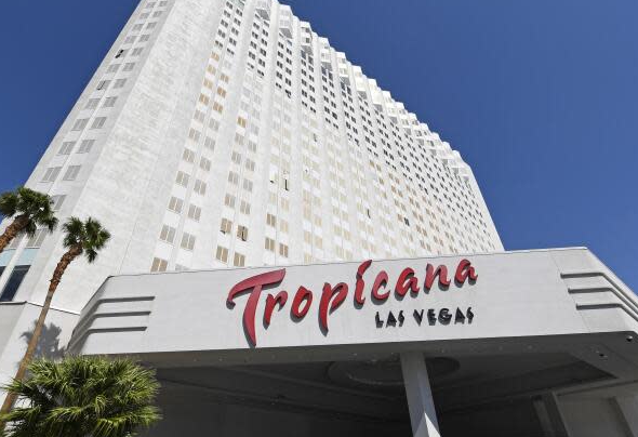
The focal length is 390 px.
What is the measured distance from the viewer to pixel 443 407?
32.9 m

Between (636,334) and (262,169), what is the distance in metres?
35.8

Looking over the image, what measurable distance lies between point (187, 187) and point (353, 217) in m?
22.2

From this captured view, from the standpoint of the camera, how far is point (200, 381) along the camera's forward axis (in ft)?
80.5

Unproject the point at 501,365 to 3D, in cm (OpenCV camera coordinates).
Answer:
(1177, 947, 2526)

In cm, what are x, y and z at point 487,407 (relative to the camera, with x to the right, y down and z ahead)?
(1369, 1537, 3178)

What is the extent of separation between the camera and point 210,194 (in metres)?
37.7

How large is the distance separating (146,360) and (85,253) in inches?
451

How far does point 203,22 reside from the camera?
1983 inches

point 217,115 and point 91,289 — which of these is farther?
point 217,115

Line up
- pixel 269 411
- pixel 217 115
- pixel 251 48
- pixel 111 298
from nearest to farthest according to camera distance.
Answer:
1. pixel 111 298
2. pixel 269 411
3. pixel 217 115
4. pixel 251 48

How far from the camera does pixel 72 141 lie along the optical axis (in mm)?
34350

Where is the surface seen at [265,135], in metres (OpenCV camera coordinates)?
(-6.62, -10.21, 48.08)

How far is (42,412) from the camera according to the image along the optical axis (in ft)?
43.1

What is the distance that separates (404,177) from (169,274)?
178 ft

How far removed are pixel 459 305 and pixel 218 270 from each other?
39.5 feet

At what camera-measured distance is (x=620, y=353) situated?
19.6 m

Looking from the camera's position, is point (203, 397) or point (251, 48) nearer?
point (203, 397)

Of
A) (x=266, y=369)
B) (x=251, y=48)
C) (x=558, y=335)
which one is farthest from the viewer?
(x=251, y=48)

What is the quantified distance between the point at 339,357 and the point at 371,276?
4320 mm

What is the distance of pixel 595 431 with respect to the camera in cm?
2803

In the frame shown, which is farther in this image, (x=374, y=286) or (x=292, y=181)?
(x=292, y=181)

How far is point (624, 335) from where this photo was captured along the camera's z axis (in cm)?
1732
